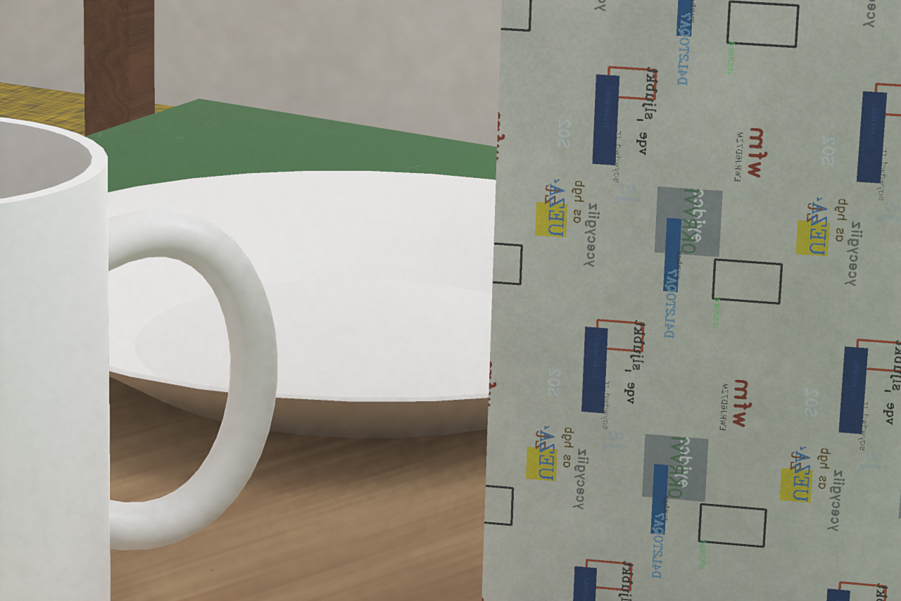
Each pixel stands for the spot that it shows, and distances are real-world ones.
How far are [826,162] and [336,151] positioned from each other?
0.479m

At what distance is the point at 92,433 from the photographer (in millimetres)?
573

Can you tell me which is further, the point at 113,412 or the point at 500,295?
the point at 113,412

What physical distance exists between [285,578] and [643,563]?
9.7 cm

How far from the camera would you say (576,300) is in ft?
1.876

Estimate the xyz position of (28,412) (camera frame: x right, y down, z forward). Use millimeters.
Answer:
(-81, 21, 554)

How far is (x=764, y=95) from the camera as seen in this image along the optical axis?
1.817ft

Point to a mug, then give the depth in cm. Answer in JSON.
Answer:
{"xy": [72, 368], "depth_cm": 56.1}

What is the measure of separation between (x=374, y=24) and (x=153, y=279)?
3494 millimetres

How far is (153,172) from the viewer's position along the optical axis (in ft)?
3.239

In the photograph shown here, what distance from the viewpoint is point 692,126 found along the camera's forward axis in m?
0.558

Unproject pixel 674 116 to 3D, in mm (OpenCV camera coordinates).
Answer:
(43, -35, 558)

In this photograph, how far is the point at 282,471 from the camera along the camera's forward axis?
0.711 meters

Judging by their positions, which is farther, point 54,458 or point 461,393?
point 461,393

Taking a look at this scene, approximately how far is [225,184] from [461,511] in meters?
0.220

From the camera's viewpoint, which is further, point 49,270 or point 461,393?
point 461,393

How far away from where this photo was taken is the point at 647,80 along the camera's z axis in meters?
0.557

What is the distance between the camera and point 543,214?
0.568 metres
